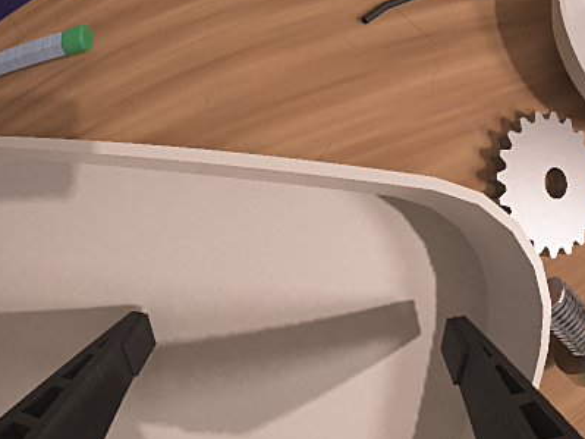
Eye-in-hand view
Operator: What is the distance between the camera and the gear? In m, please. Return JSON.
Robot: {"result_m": 0.12}
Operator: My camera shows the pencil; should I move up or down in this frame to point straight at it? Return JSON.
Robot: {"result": "up"}
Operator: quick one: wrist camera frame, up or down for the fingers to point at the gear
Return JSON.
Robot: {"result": "up"}
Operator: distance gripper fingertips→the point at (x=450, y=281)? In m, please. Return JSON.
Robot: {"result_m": 0.05}
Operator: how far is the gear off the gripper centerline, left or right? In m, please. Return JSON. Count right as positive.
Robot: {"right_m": 0.08}
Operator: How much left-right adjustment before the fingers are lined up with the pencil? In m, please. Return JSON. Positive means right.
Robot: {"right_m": -0.10}
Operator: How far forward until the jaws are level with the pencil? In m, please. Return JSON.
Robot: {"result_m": 0.02}
